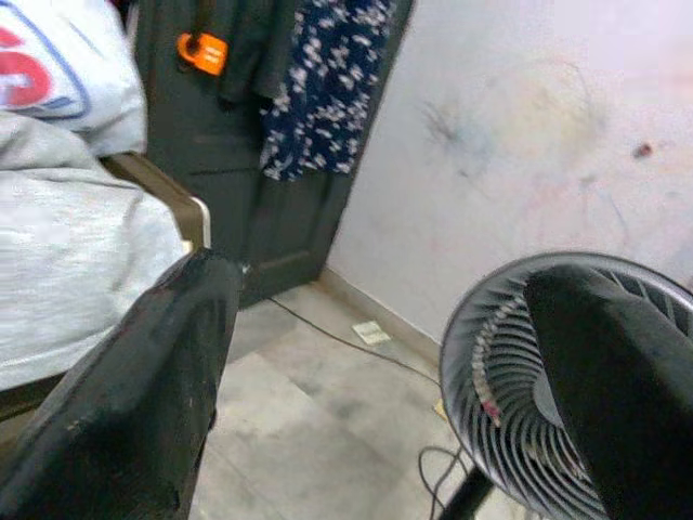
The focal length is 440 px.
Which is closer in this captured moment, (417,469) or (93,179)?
(93,179)

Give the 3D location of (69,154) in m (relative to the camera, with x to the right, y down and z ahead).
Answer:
(-0.235, -0.084, 0.371)

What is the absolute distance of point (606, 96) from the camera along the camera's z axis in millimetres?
1094

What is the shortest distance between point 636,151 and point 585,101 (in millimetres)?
176

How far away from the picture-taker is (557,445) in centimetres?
42.7

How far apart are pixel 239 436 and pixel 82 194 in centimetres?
82.0

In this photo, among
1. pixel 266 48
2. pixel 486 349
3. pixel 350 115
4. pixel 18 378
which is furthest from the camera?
pixel 350 115

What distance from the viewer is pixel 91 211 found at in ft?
1.090

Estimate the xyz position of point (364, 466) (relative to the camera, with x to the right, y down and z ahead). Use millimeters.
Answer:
(41, 507, 1041)

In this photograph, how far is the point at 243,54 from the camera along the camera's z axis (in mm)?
911

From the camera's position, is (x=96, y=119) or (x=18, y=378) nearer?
(x=18, y=378)

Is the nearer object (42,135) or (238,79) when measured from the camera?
(42,135)

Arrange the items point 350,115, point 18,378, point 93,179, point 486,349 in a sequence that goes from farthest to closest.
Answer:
point 350,115, point 486,349, point 93,179, point 18,378

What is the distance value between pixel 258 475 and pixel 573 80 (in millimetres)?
1217

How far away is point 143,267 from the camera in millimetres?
356

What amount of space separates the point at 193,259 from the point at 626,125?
126.9 cm

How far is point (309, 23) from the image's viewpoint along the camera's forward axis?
36.30 inches

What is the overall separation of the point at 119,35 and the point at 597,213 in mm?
1136

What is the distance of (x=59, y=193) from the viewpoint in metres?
0.326

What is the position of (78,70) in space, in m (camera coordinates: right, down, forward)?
(-0.249, -0.169, 0.406)

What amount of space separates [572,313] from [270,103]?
0.959 metres

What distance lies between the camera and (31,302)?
0.300 m

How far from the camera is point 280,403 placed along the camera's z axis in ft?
3.689
